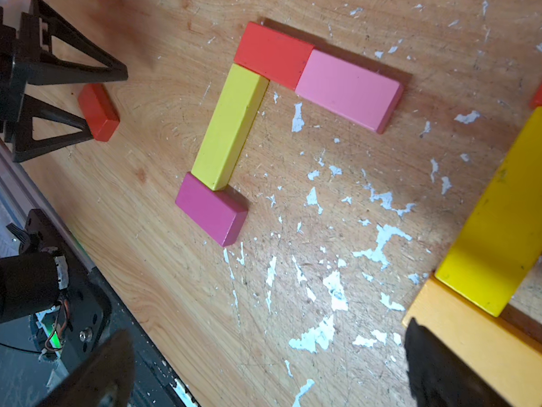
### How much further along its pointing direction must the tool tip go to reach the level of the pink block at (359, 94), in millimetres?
119 millimetres

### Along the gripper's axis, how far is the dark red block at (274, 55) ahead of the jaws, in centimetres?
16.2 centimetres

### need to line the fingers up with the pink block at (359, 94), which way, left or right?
right

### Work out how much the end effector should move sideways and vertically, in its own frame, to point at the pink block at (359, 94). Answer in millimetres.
right by 52 millimetres, up by 44 millimetres

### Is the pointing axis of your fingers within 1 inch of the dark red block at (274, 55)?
nope

